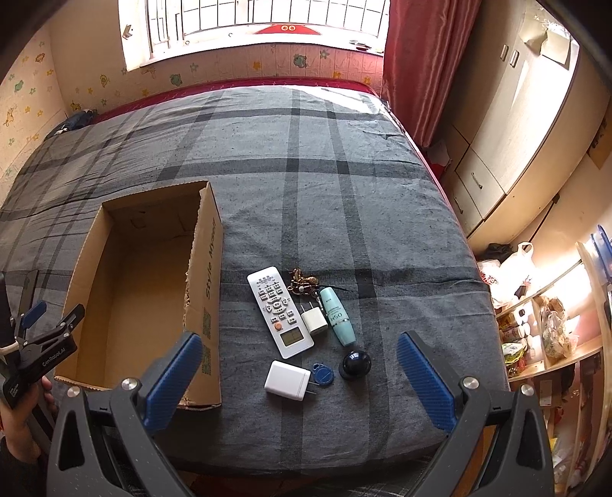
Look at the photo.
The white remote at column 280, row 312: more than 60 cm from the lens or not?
no
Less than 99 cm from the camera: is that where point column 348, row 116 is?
yes
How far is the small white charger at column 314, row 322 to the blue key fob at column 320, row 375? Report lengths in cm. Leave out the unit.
7.3
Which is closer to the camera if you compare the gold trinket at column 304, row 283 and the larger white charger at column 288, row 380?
larger white charger
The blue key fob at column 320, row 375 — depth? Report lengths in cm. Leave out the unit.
28.5
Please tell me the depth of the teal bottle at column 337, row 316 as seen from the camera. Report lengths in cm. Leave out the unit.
31.4
